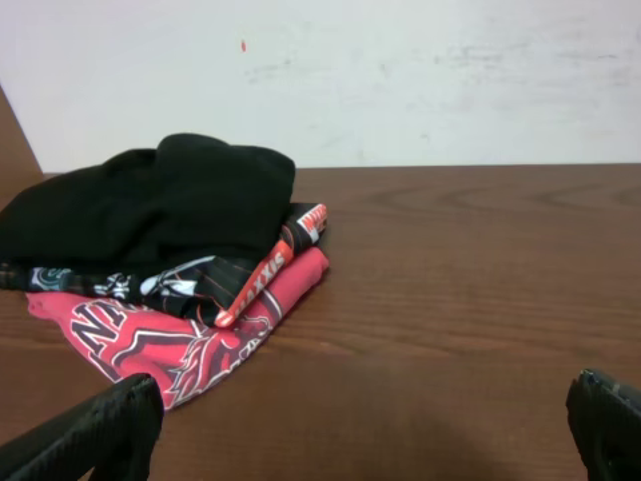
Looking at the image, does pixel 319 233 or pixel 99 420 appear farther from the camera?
pixel 319 233

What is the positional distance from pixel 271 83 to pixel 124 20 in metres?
0.197

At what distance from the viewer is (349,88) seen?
56.6 cm

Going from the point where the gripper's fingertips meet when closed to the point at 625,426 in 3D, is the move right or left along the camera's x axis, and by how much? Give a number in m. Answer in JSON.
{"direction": "right", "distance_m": 0.043}

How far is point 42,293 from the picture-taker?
1.217ft

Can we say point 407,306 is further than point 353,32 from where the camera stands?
No

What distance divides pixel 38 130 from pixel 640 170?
2.796ft

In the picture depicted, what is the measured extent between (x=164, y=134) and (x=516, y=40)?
19.26 inches

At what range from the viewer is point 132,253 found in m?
0.337

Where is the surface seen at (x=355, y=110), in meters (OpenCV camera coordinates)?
(0.049, -0.174, 0.579)

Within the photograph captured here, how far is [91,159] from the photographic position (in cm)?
69.4

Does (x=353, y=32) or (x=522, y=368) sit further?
(x=353, y=32)

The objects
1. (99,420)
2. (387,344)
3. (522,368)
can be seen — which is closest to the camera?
(99,420)

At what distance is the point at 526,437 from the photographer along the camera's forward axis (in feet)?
0.819

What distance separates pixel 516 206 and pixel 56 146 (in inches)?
26.08

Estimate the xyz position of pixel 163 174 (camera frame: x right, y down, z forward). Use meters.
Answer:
(-0.126, -0.054, 0.367)

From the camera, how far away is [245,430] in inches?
11.07

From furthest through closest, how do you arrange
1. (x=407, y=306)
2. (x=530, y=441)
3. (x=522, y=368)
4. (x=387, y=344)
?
(x=407, y=306) → (x=387, y=344) → (x=522, y=368) → (x=530, y=441)

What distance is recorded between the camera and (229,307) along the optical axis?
29.6 cm

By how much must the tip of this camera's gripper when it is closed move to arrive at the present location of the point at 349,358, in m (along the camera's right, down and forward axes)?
(0.013, 0.054, 0.226)

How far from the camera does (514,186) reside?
0.521 m

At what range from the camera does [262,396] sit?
30.3 centimetres

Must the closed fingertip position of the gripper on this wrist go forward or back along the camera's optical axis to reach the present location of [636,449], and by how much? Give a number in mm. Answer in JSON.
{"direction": "back", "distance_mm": 29}

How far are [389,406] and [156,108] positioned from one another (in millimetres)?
530

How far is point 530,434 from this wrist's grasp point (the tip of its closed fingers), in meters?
0.214

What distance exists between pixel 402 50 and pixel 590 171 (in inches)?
11.51

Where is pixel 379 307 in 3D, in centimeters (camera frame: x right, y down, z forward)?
(5.1, 5.7, 36.4)
